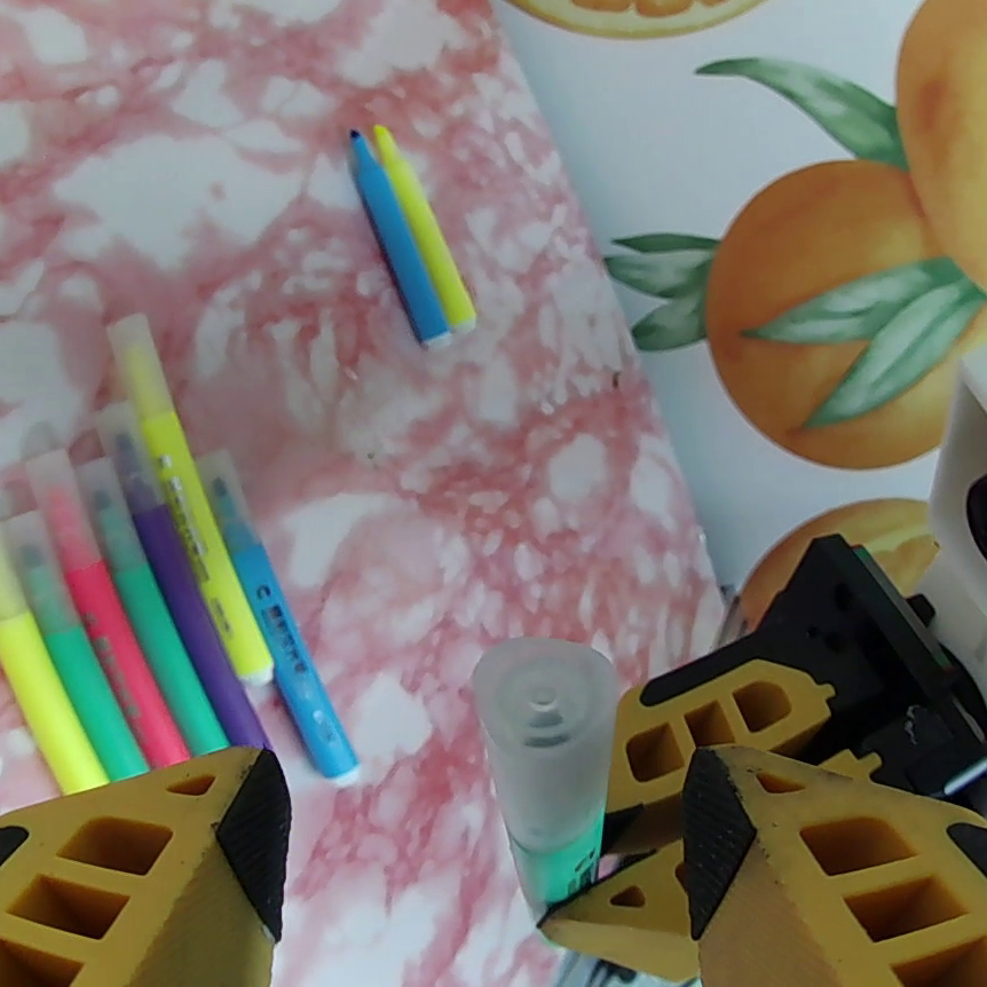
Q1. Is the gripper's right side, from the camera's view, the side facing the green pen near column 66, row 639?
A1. no

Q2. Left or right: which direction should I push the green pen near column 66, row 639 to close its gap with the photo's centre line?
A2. right

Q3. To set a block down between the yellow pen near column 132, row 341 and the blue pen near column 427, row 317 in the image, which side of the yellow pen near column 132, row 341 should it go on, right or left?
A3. right

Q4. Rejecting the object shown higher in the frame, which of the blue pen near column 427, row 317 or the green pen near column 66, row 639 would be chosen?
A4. the green pen

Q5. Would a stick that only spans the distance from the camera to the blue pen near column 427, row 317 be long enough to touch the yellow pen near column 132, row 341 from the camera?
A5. yes

